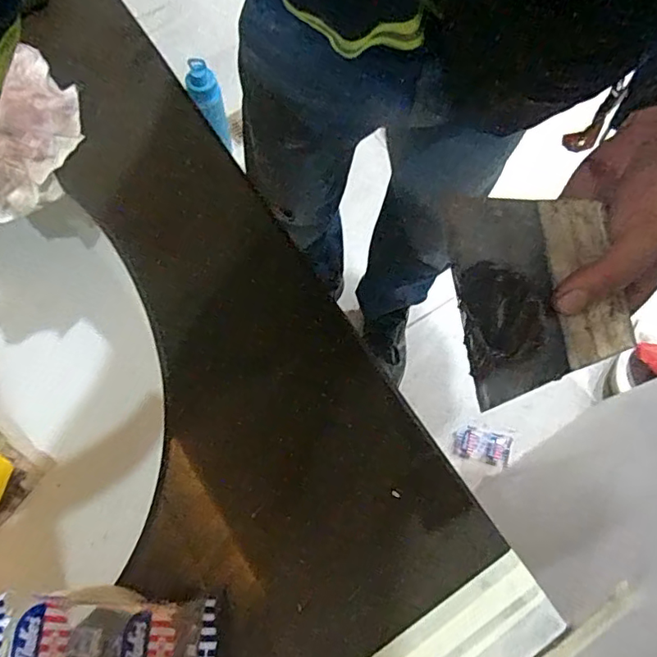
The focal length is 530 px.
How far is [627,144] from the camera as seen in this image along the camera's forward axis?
306 mm

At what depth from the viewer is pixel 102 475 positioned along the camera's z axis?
0.513 meters

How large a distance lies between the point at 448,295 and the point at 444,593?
1.006 meters

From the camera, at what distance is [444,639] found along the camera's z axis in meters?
0.332

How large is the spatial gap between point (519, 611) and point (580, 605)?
52 millimetres

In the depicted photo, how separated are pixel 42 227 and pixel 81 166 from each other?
0.142 metres

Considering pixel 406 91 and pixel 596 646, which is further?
pixel 406 91

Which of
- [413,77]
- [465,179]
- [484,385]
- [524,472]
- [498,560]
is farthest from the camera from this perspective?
[524,472]

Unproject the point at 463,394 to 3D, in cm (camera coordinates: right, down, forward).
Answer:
(31.7, 15.4, 125.2)

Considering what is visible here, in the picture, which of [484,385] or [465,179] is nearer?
[484,385]

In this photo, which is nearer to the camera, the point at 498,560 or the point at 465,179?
the point at 498,560

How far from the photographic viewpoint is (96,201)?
0.439m

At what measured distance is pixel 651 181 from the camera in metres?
0.277

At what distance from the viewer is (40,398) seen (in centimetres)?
54.7

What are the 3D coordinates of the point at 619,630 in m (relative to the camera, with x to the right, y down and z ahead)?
(0.167, 0.173, 0.305)

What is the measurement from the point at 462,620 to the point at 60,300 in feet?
1.599

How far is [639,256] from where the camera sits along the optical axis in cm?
27.3

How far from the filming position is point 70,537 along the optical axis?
19.28 inches

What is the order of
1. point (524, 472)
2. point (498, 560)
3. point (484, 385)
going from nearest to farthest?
1. point (484, 385)
2. point (498, 560)
3. point (524, 472)

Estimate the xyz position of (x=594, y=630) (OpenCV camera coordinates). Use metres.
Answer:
(0.160, 0.182, 0.321)

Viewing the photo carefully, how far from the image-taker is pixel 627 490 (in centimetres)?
52.4

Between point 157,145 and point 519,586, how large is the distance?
43.7 centimetres

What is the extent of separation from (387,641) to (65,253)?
478 mm
